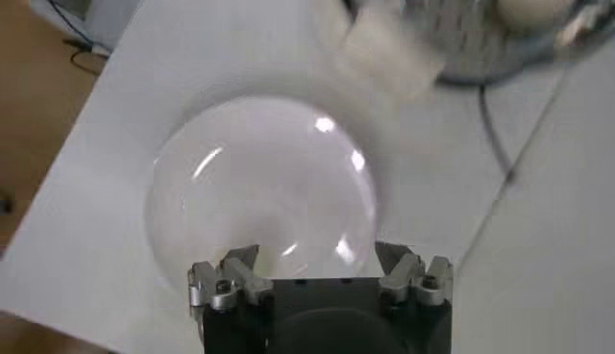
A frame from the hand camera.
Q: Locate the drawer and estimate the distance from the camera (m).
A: I don't see the drawer anywhere in the frame.
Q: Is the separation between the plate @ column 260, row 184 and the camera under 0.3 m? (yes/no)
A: No.
